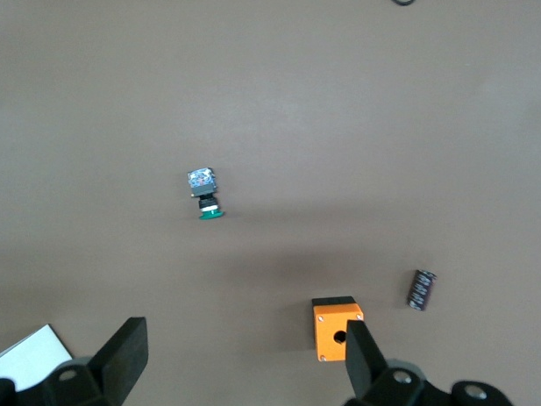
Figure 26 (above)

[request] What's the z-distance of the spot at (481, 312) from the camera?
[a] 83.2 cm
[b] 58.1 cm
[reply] b
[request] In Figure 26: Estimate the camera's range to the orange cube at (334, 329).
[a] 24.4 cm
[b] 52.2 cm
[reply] b
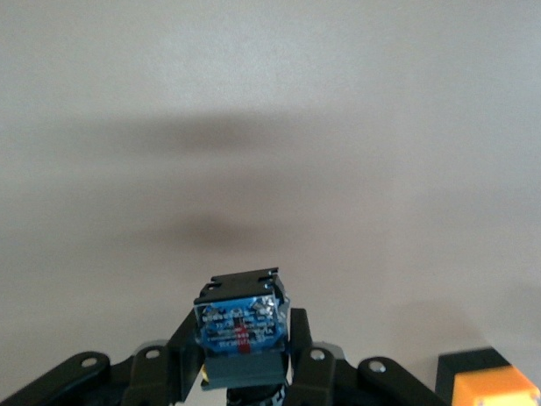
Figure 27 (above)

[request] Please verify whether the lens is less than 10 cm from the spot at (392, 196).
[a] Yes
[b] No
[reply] b
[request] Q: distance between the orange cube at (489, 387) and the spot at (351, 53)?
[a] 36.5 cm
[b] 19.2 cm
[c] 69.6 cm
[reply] a
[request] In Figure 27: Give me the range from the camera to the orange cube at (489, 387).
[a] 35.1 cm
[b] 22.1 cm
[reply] a
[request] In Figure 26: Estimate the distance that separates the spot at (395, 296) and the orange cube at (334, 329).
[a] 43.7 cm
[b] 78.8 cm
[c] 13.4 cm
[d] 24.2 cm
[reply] c
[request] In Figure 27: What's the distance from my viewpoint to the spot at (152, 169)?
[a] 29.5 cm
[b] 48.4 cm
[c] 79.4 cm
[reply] a
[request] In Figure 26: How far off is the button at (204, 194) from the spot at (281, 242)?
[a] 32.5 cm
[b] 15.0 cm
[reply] b
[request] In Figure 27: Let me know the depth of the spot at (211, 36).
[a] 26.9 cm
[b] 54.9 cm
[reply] a
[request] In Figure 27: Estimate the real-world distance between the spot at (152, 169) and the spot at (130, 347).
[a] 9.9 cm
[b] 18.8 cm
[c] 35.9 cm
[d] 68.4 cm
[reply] b
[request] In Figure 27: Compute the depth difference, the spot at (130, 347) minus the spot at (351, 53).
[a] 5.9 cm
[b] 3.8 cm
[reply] a
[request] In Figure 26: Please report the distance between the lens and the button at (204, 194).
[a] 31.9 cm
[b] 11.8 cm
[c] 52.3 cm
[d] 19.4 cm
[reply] c
